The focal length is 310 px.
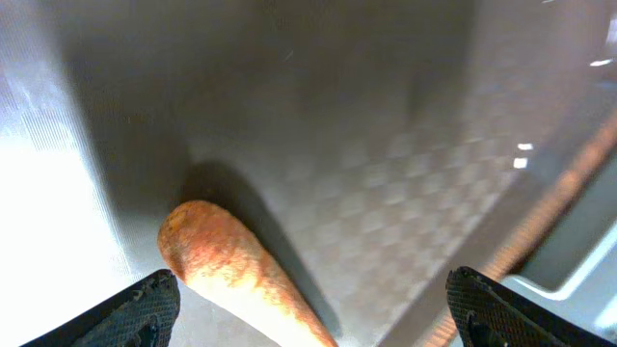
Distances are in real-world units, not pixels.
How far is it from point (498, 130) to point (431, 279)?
0.10 meters

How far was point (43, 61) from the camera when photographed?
0.08 metres

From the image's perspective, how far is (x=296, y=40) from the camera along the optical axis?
10.9 centimetres

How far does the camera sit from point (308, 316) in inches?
5.27

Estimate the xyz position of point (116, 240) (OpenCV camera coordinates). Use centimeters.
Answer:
(-6.8, 2.3, 10.9)

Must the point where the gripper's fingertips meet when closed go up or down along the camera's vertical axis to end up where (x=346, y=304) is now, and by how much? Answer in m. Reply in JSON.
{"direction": "down", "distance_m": 0.039}

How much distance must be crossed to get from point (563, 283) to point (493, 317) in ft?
0.65

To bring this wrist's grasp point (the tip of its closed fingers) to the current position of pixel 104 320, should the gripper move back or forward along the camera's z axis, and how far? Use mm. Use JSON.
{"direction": "back", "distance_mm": 31}

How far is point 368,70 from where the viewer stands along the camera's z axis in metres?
0.12

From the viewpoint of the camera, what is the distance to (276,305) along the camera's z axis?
12.0 cm

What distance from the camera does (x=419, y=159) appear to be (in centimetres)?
15.6

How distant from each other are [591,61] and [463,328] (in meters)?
0.19

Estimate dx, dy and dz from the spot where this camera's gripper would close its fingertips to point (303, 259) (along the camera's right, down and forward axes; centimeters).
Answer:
(-0.3, 0.7, 5.4)

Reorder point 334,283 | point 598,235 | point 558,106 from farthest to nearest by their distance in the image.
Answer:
point 598,235, point 558,106, point 334,283

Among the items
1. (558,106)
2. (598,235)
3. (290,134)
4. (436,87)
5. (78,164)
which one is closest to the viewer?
(78,164)

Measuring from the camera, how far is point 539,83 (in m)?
0.17

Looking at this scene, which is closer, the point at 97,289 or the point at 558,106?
the point at 97,289

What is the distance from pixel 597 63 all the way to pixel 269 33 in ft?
0.67

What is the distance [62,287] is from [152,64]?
0.08m

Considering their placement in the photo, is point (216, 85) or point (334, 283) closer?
point (216, 85)

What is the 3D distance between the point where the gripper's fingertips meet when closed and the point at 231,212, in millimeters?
46

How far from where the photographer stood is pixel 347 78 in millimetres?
123

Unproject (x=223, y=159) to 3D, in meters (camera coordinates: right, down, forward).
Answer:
(-0.032, -0.005, 0.114)

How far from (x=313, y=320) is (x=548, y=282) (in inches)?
7.56

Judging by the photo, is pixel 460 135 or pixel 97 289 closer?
pixel 97 289

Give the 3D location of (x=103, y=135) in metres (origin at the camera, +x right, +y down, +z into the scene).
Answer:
(-0.064, -0.012, 0.096)

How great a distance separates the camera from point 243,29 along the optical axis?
0.10m
